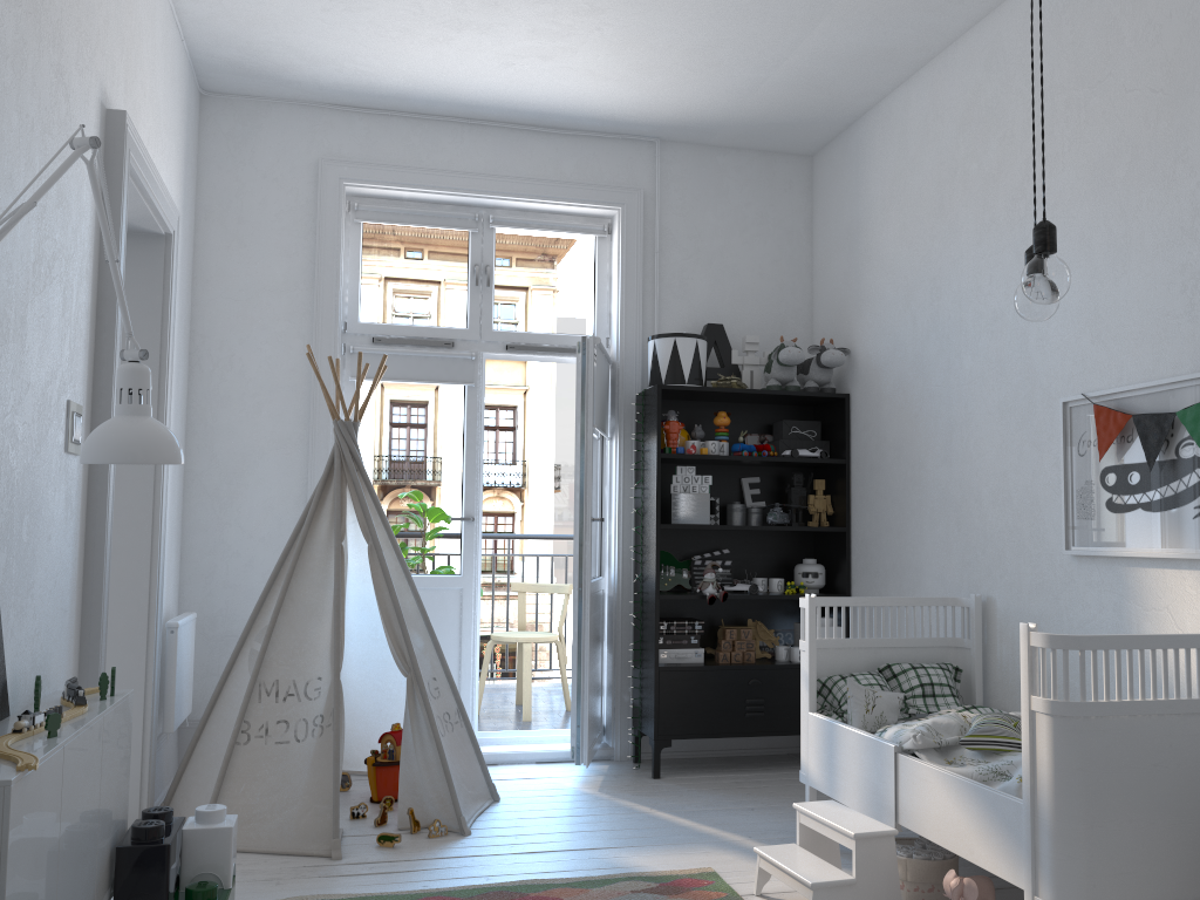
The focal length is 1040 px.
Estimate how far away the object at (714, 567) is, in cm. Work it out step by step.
Edge pixels: (691, 572), (731, 566)
Real size ≈ 18.6 cm
Apparent size = √((731 - 691)² + (572 - 566)²) = 40 px
Depth = focal length · real size / apparent size = 1040 · 18.6 / 40 = 483.6 cm
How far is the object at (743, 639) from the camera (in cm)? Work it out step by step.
Edge pixels: (717, 641), (779, 641)
Real size ≈ 28.5 cm
Apparent size = 779 - 717 = 62 px
Depth = focal length · real size / apparent size = 1040 · 28.5 / 62 = 478.1 cm
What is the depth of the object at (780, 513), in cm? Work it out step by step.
Edge pixels: (746, 514), (806, 514)
Real size ≈ 27.6 cm
Apparent size = 806 - 746 = 60 px
Depth = focal length · real size / apparent size = 1040 · 27.6 / 60 = 478.4 cm
